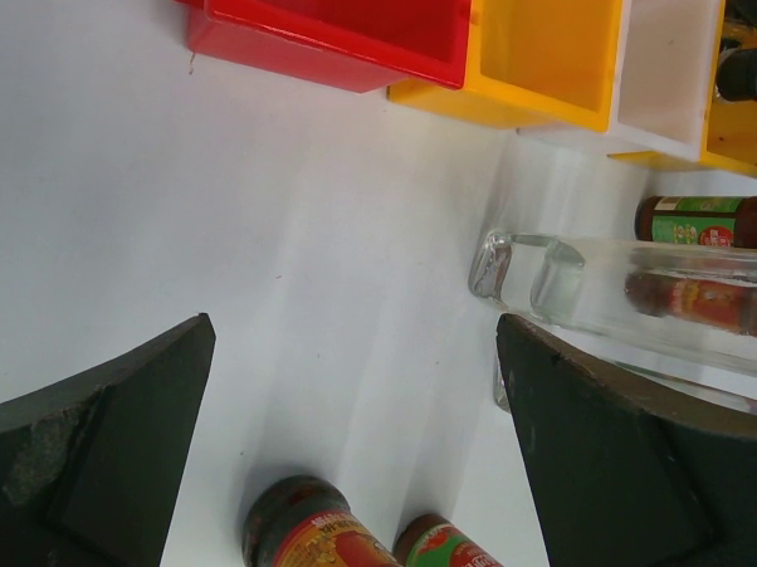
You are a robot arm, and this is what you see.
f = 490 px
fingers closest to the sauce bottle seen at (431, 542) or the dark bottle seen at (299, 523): the dark bottle
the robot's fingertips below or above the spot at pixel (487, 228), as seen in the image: below
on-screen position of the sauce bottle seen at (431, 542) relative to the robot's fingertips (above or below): below
